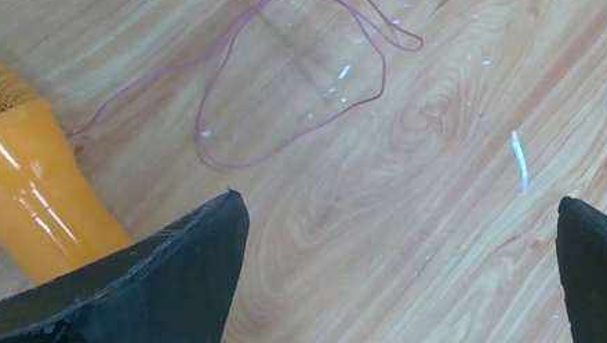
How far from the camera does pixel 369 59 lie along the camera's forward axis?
0.289 m

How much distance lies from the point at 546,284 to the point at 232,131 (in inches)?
7.19

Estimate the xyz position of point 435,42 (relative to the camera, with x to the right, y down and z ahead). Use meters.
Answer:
(0.068, -0.067, 0.297)

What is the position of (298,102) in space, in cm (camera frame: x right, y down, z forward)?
(-0.1, -3.2, 28.2)

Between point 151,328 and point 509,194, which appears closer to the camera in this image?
point 151,328

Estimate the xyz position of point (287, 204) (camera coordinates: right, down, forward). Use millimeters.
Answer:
(-6, 15, 280)

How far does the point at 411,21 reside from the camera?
11.60 inches

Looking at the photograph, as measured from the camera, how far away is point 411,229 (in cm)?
29.2

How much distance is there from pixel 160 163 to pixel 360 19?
115mm

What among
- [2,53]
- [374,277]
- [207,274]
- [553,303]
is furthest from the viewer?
[553,303]

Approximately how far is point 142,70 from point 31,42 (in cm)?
4.3

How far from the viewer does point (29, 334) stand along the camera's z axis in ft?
0.239

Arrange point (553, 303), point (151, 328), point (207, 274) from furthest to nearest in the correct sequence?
point (553, 303), point (207, 274), point (151, 328)

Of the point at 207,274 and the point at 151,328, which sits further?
the point at 207,274

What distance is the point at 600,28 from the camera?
1.048 ft

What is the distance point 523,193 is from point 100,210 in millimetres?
203

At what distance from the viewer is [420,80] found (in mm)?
295

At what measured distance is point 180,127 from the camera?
0.889 feet

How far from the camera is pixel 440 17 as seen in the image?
298mm

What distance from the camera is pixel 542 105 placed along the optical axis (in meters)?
0.310

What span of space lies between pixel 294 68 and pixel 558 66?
14.8cm

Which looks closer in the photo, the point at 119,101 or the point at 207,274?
the point at 207,274

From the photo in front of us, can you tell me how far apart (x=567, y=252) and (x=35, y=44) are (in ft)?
0.734
